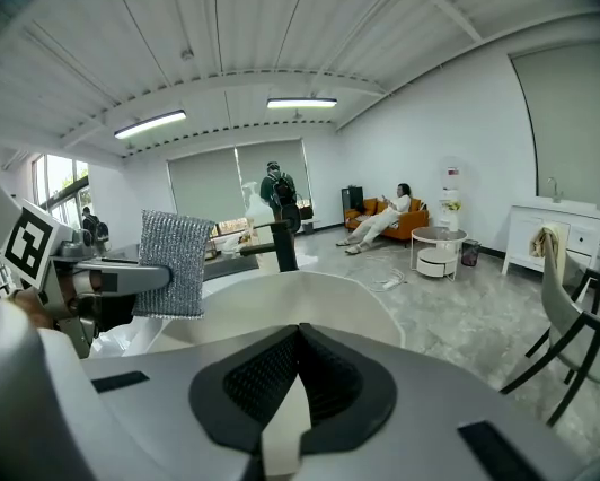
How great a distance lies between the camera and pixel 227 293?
302 millimetres

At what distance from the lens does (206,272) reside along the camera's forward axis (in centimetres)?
69.9

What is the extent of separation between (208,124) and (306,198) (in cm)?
289.4

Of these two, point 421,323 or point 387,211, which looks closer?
point 421,323

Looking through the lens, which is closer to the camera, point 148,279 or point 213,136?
point 148,279

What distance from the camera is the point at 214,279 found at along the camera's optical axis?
2.055 feet

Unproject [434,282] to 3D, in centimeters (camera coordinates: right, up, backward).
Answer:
(137.8, -43.4, -145.6)

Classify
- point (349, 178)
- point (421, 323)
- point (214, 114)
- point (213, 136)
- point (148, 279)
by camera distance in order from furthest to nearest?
point (349, 178) > point (213, 136) > point (214, 114) > point (421, 323) > point (148, 279)

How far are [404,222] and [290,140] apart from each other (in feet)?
10.872

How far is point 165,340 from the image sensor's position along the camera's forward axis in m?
0.180

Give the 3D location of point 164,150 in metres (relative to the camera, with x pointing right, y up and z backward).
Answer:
(-3.212, 2.118, -3.132)

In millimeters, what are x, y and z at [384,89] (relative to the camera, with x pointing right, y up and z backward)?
(1543, 2775, -2340)

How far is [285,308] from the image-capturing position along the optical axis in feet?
1.035

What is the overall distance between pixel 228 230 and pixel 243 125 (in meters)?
2.589

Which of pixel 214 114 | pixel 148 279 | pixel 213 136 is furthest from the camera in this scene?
pixel 213 136

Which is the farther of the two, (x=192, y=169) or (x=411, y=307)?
(x=192, y=169)

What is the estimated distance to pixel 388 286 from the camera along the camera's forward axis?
5.256 feet

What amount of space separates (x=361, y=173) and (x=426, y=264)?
295.8cm

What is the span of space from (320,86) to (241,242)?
3371 millimetres

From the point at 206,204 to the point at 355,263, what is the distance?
11.681ft

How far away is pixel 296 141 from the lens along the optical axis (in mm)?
4006

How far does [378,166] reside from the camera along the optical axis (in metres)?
3.261

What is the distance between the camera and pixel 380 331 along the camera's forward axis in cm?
17.6
